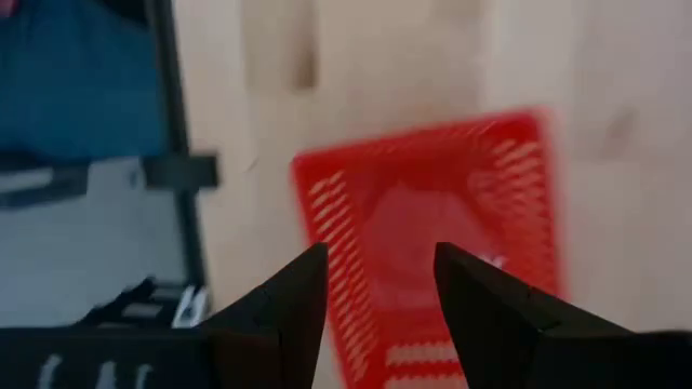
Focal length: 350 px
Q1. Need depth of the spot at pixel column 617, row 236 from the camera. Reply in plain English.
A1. 198 mm, roughly.

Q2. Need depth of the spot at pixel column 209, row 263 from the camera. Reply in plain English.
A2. 257 mm, roughly.

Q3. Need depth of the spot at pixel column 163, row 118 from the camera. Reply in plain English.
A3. 240 mm, roughly.

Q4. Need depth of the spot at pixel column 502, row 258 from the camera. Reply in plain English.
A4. 212 mm, roughly.

